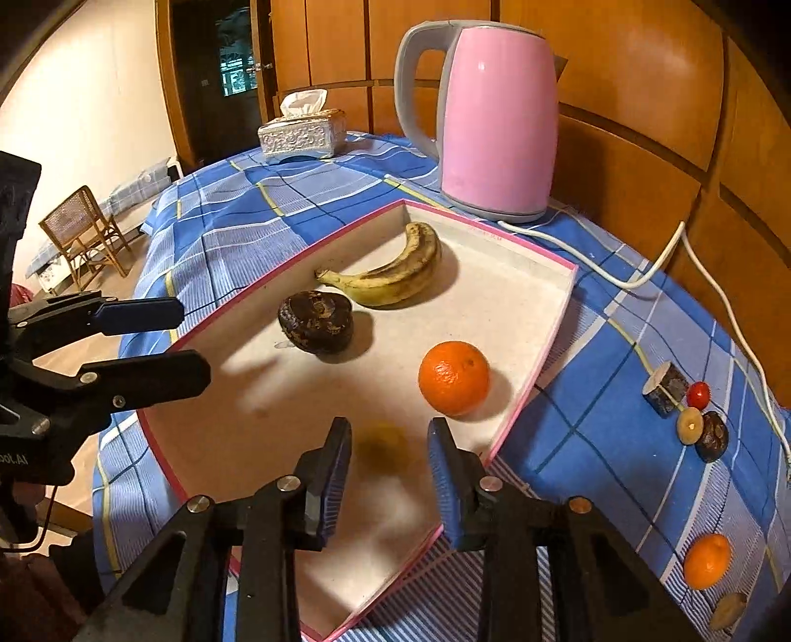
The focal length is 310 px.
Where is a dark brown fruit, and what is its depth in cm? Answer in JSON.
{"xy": [317, 322], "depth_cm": 18.0}
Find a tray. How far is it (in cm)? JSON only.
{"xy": [498, 293], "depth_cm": 23.4}
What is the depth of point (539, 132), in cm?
23.2
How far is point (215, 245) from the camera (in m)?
0.290
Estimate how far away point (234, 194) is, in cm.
42.5
